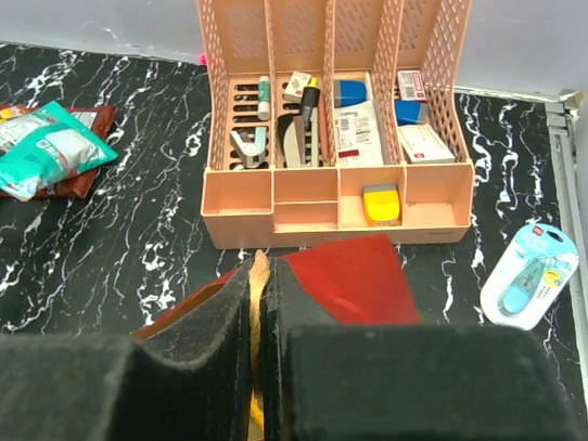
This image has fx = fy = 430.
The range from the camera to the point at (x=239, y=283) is 118 mm.
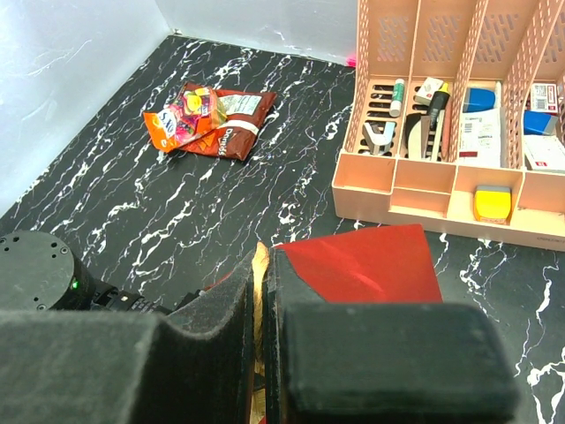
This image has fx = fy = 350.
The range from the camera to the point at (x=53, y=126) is 783 mm.
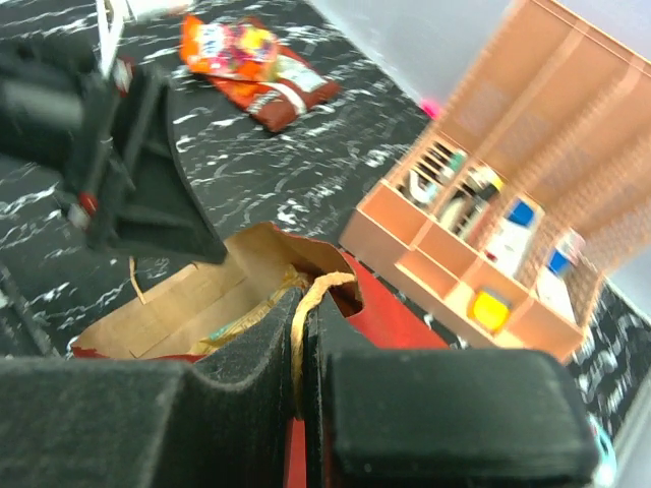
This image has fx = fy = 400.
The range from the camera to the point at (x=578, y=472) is 30 mm.
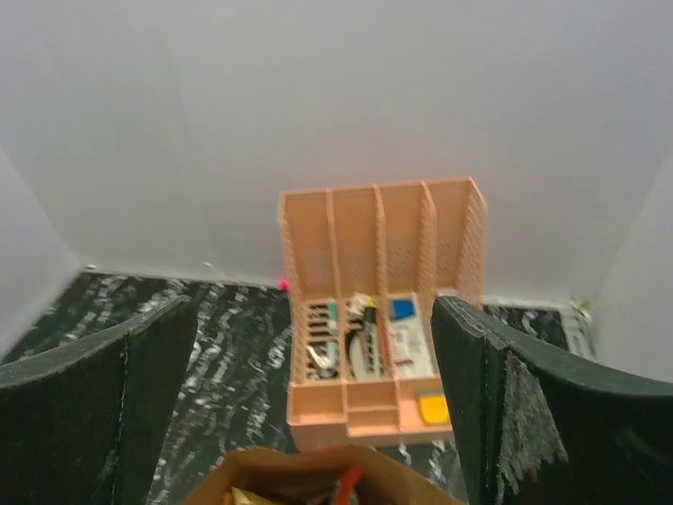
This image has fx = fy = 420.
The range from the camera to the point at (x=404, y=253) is 791 mm.
